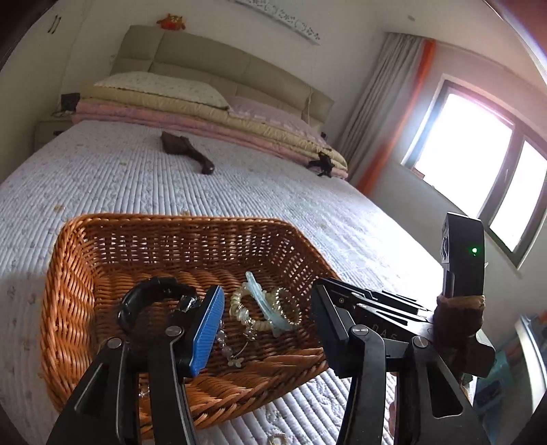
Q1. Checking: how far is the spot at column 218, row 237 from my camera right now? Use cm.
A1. 24.0 centimetres

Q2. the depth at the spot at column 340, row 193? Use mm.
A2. 1027 millimetres

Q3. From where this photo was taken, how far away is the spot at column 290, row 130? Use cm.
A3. 112.6 centimetres

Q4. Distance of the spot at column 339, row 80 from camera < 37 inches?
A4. No

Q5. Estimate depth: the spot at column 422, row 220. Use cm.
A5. 149.8 centimetres

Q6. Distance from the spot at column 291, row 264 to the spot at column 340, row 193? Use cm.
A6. 85.4 centimetres

